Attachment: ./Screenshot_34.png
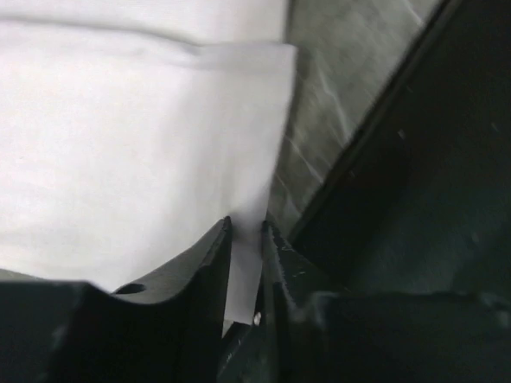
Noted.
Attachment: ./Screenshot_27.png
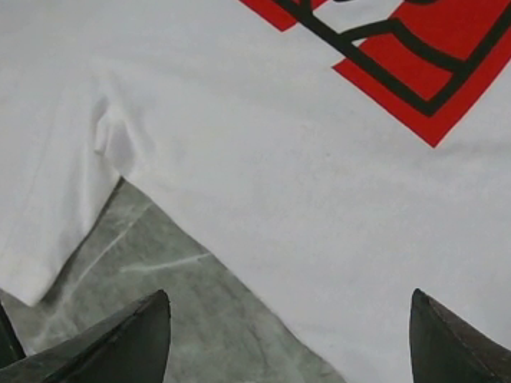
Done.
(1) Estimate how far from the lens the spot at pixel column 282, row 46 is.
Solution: It's about 305 mm away.
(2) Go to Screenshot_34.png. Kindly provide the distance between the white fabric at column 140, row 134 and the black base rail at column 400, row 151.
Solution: It's about 113 mm.
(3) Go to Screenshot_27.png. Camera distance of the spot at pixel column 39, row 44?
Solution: 388 mm.
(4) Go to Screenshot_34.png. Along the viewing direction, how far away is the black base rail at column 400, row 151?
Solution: 141 mm.
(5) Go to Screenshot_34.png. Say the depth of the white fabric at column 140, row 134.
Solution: I'd say 152 mm.
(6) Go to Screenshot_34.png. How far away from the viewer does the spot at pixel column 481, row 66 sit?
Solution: 132 mm.
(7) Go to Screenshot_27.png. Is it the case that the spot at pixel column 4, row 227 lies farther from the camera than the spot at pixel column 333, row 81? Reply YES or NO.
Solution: YES
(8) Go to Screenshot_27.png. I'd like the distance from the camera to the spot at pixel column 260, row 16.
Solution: I'd estimate 313 mm.
